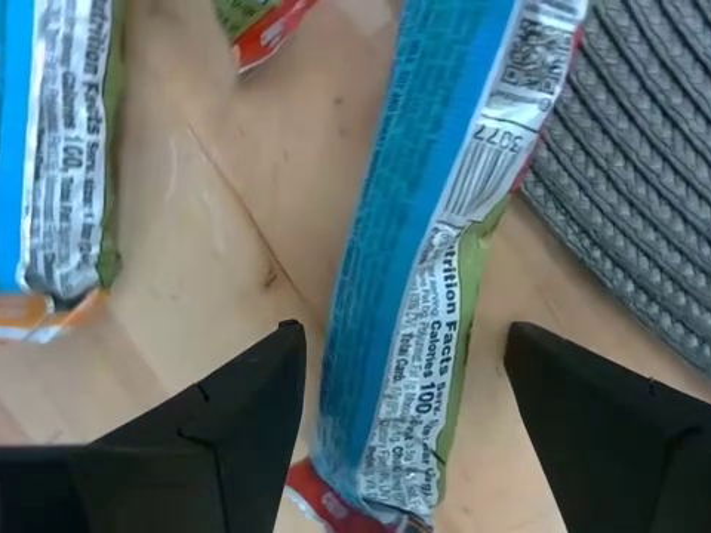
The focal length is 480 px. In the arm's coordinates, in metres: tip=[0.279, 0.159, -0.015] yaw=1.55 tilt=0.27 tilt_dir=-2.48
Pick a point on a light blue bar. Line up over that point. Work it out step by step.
Light blue bar: at (414, 282)
Spot straight below the gripper: (421, 347)
Gap right in the picture ≈ 0.000 m
Gap up in the picture ≈ 0.019 m
Picture right, in the arm's axes = (cos(yaw), sin(yaw)) = (cos(1.55), sin(1.55)) = (0.021, 1.000)
Picture up, in the arm's axes = (-sin(yaw), cos(yaw)) = (-1.000, 0.021)
Move = gap right · picture right + gap up · picture up = 0.000 · (0.021, 1.000) + 0.019 · (-1.000, 0.021) = (-0.019, 0.000) m
Goal = tip + move = (0.279, 0.159) + (-0.019, 0.000) = (0.260, 0.159) m
Distance to move = √((-0.019)² + 0.000²) = 0.019 m
Lined up before the move (within 0.02 m)? 0.019 < 0.02, so yes
